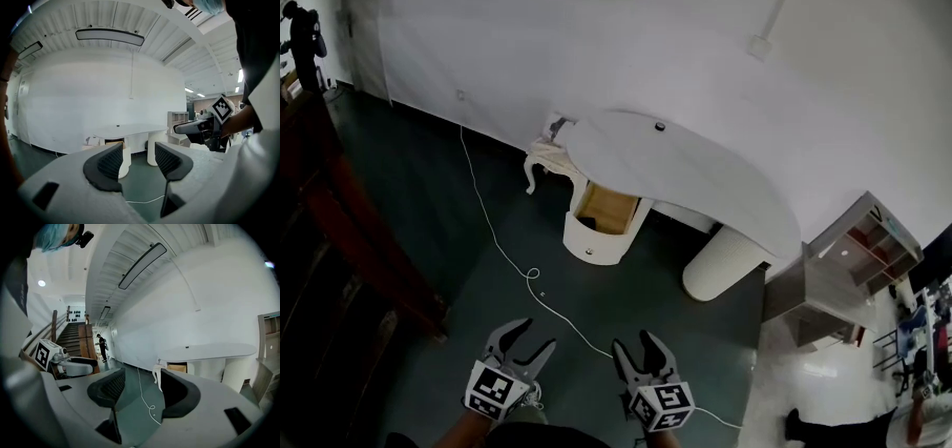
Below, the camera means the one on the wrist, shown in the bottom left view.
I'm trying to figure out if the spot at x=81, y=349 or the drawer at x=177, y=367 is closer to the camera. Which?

the spot at x=81, y=349

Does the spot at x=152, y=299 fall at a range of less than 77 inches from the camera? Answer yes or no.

yes

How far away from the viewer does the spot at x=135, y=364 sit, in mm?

around 2152 millimetres

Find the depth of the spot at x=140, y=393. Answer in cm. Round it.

around 100 centimetres

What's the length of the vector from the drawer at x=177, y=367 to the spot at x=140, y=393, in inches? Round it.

around 35 inches

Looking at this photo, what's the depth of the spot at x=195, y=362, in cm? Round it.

around 64 centimetres

